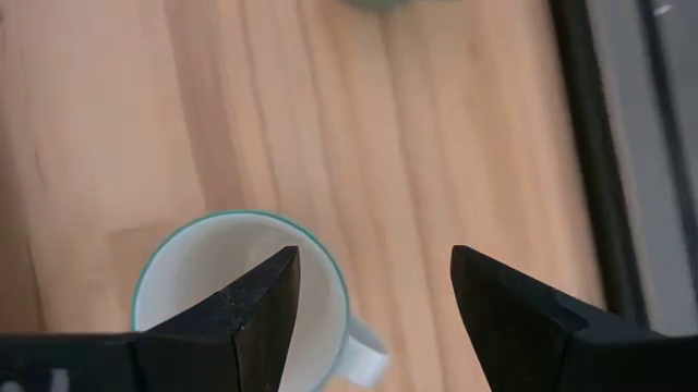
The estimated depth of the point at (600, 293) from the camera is 27.1 centimeters.
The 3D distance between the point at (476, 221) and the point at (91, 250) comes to 26.7 centimeters.
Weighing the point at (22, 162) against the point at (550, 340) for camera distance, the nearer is the point at (550, 340).
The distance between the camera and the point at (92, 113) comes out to 23.2 centimeters.
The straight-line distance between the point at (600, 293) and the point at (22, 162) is 42.3 centimeters.
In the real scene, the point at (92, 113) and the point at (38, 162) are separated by 4.6 centimeters, point to point.
